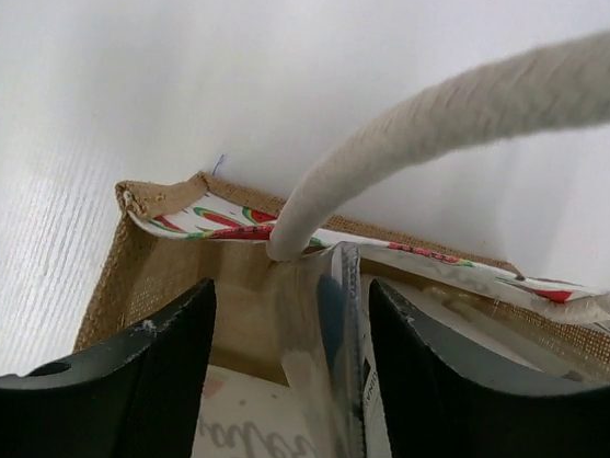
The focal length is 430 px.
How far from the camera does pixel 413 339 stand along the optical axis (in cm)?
9.3

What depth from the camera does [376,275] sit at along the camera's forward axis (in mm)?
282

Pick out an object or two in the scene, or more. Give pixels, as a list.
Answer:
- cream rope handle (444, 125)
- flat whitish squeeze tube (341, 322)

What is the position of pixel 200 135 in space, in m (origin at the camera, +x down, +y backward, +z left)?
(-0.061, -0.278, 0.068)

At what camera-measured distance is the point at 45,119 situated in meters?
0.272

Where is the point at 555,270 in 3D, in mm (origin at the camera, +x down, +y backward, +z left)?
(29, -298, -175)

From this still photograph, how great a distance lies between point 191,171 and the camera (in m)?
0.279

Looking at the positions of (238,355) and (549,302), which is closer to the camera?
(549,302)

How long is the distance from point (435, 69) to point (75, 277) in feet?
0.903

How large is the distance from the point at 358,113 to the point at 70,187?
19.4 cm

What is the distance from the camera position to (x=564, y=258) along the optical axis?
0.976 ft

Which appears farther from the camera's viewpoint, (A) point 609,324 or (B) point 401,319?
(A) point 609,324

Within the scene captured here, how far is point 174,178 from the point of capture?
0.279 metres

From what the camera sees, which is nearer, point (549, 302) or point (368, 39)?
point (549, 302)

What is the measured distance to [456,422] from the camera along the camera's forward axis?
6.8cm

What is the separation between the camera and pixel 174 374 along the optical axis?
9.7cm

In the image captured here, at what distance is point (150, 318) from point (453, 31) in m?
0.272

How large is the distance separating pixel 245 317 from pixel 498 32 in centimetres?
25.4
